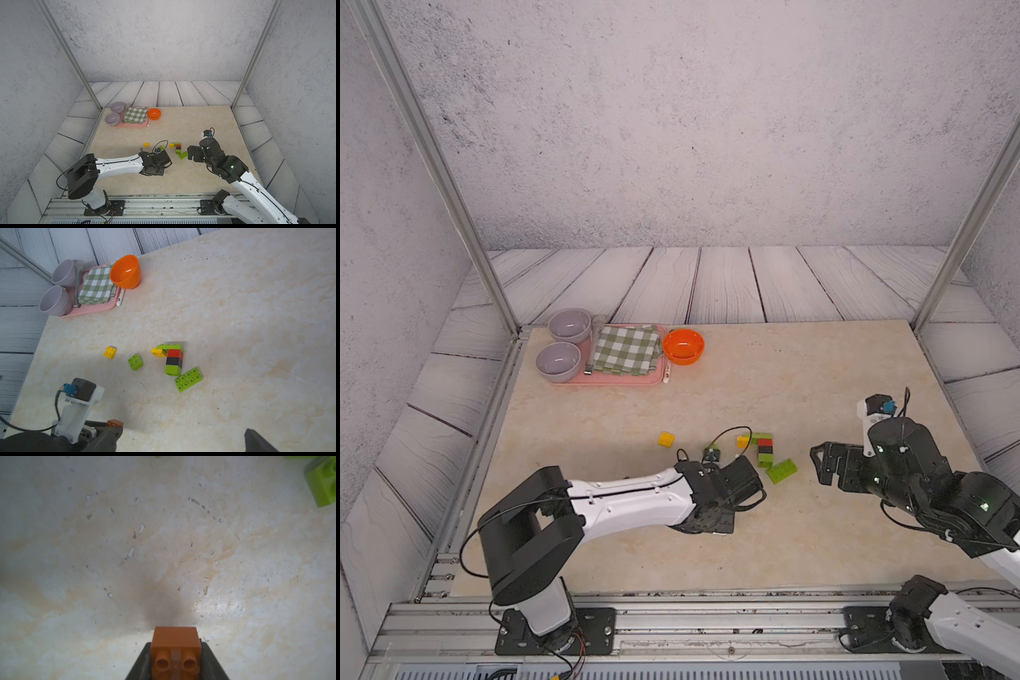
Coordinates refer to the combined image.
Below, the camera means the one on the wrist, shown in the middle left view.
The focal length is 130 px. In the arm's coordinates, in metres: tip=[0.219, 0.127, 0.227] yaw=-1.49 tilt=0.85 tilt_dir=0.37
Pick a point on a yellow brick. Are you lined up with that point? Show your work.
Yellow brick: at (110, 352)
Spot straight below the gripper: (212, 416)
Offset right in the picture ≈ -0.297 m
Offset up in the picture ≈ 0.165 m
Picture right, in the arm's axes = (cos(yaw), sin(yaw)) = (cos(-1.49), sin(-1.49)) = (0.081, -0.997)
Picture up, in the arm's axes = (-sin(yaw), cos(yaw)) = (0.997, 0.081)
Move = offset right × picture right + offset up × picture up = -0.297 × (0.081, -0.997) + 0.165 × (0.997, 0.081) = (0.140, 0.309) m
New position = tip + move = (0.219, 0.127) + (0.140, 0.309) = (0.359, 0.436) m
Length of the move = √(0.140² + 0.309²) = 0.339 m
Lined up (within 0.02 m)? 0.339 ≥ 0.02, so no
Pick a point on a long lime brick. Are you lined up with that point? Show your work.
Long lime brick: at (188, 379)
Spot straight below the gripper: (212, 416)
Offset right in the picture ≈ -0.048 m
Offset up in the picture ≈ 0.074 m
Picture right, in the arm's axes = (cos(yaw), sin(yaw)) = (cos(-1.49), sin(-1.49)) = (0.081, -0.997)
Picture up, in the arm's axes = (-sin(yaw), cos(yaw)) = (0.997, 0.081)
Move = offset right × picture right + offset up × picture up = -0.048 × (0.081, -0.997) + 0.074 × (0.997, 0.081) = (0.070, 0.054) m
New position = tip + move = (0.219, 0.127) + (0.070, 0.054) = (0.289, 0.181) m
Length of the move = √(0.070² + 0.054²) = 0.088 m
Lined up (within 0.02 m)? 0.088 ≥ 0.02, so no
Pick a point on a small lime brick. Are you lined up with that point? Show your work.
Small lime brick: at (135, 362)
Spot straight below the gripper: (212, 416)
Offset right in the picture ≈ -0.192 m
Offset up in the picture ≈ 0.123 m
Picture right, in the arm's axes = (cos(yaw), sin(yaw)) = (cos(-1.49), sin(-1.49)) = (0.081, -0.997)
Picture up, in the arm's axes = (-sin(yaw), cos(yaw)) = (0.997, 0.081)
Move = offset right × picture right + offset up × picture up = -0.192 × (0.081, -0.997) + 0.123 × (0.997, 0.081) = (0.107, 0.201) m
New position = tip + move = (0.219, 0.127) + (0.107, 0.201) = (0.326, 0.328) m
Length of the move = √(0.107² + 0.201²) = 0.228 m
Lined up (within 0.02 m)? 0.228 ≥ 0.02, so no
